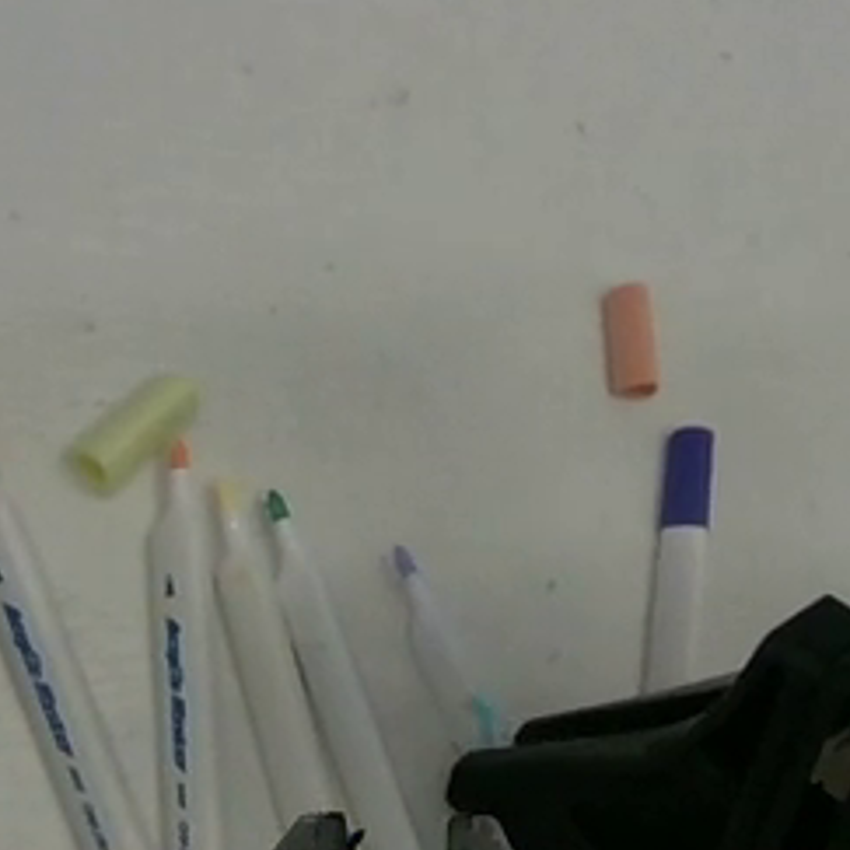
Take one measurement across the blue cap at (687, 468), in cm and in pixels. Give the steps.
Actual size ~ 2.7 cm
Edge pixels: (687, 428), (687, 522)
Apparent size = 522 - 428 = 94 px
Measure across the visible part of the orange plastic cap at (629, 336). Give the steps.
Actual size ~ 3.2 cm
Edge pixels: (625, 284), (634, 396)
Apparent size = sqrt((634 - 625)**2 + (396 - 284)**2) = 112 px
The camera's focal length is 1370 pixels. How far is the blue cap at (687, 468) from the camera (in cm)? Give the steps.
Depth = focal length * actual size / apparent size = 1370 * 2.7 / 94 = 39.4 cm
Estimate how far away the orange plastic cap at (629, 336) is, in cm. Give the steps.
Depth = focal length * actual size / apparent size = 1370 * 3.2 / 112 = 39.1 cm
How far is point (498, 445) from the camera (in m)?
0.356
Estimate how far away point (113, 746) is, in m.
0.287
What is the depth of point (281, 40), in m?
0.345
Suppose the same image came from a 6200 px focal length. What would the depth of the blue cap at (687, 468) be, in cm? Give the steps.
Depth = focal length * actual size / apparent size = 6200 * 2.7 / 94 = 178.1 cm
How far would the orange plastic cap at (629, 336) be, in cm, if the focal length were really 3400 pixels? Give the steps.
Depth = focal length * actual size / apparent size = 3400 * 3.2 / 112 = 97.1 cm
